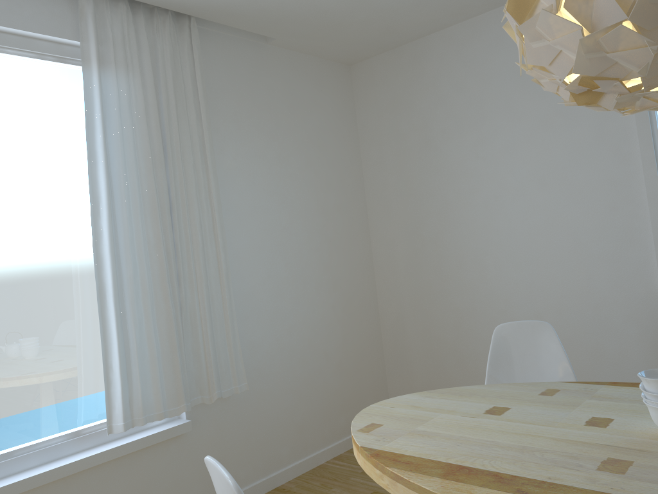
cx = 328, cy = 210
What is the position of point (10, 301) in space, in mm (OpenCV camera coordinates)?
(-1386, 393, 2476)

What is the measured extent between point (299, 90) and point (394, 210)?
108 cm

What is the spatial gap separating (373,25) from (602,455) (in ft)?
9.27

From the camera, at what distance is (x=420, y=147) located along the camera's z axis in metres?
3.94

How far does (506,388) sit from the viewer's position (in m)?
2.17

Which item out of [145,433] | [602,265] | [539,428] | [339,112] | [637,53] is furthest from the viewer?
[339,112]

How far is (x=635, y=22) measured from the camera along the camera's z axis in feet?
4.03

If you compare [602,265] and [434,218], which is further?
[434,218]

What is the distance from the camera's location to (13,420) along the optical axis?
2.43 metres

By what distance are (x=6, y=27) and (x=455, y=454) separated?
8.24 ft

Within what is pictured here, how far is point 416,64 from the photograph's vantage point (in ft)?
12.9

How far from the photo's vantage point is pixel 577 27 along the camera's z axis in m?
1.30

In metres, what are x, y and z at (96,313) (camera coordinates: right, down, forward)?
(-1.12, 0.49, 2.75)

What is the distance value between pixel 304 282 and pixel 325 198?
0.62m

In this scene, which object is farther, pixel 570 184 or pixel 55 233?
pixel 570 184

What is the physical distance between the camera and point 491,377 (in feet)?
8.54

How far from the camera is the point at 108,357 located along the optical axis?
103 inches

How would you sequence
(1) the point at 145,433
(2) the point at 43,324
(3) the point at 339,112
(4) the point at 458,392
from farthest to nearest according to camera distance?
(3) the point at 339,112 > (1) the point at 145,433 > (2) the point at 43,324 > (4) the point at 458,392

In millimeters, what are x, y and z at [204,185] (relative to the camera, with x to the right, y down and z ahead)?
(-686, -140, 3121)

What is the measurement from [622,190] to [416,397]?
1.75 metres

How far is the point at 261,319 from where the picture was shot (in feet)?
11.1

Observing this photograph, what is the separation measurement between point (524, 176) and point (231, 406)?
217 centimetres

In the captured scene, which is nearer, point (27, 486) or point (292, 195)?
point (27, 486)
